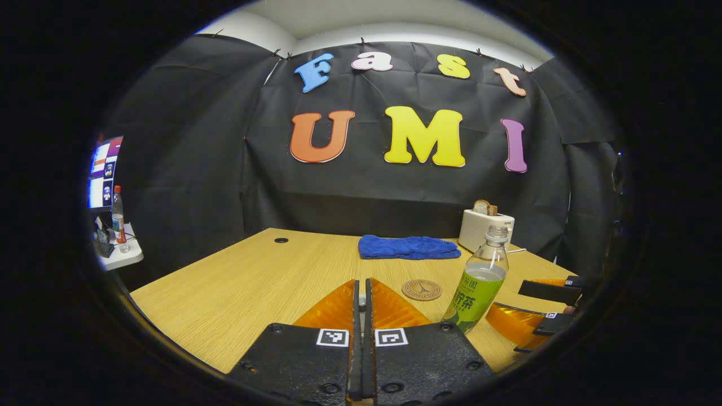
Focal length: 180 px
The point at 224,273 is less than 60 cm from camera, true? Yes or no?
Yes.
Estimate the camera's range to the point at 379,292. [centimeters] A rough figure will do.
12 cm.
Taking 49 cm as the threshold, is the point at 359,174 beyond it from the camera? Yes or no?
Yes.
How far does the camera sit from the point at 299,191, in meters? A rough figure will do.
0.78 m.
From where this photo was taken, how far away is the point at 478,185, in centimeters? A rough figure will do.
65 cm.
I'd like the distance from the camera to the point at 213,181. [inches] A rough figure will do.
26 in.
